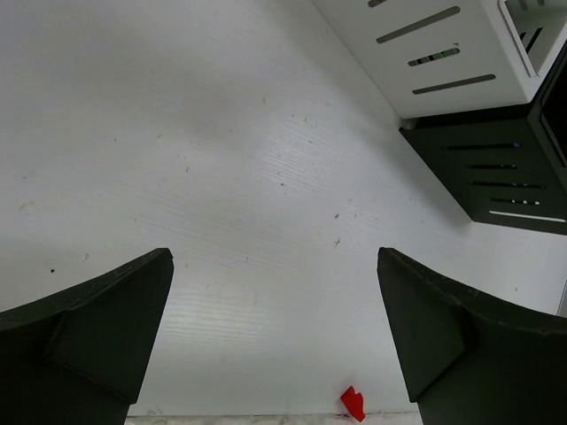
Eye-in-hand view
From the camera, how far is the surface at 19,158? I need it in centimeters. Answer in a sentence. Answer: The depth at the surface at 19,158 is 21.6 cm.
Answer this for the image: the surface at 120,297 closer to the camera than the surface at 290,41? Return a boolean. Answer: True
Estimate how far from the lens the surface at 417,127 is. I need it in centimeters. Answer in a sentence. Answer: The depth at the surface at 417,127 is 37.0 cm.
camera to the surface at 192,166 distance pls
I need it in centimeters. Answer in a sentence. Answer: From the viewpoint of this photo, the surface at 192,166 is 27.0 cm away.
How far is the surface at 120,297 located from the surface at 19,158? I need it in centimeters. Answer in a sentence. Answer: A straight line from the surface at 120,297 to the surface at 19,158 would be 17.2 cm long.
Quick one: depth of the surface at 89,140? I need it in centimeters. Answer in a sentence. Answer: The surface at 89,140 is at a depth of 23.3 cm.
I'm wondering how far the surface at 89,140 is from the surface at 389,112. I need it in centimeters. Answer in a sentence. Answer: distance from the surface at 389,112 to the surface at 89,140 is roughly 28.2 cm
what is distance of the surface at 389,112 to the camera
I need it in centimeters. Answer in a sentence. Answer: The surface at 389,112 is at a depth of 36.4 cm.
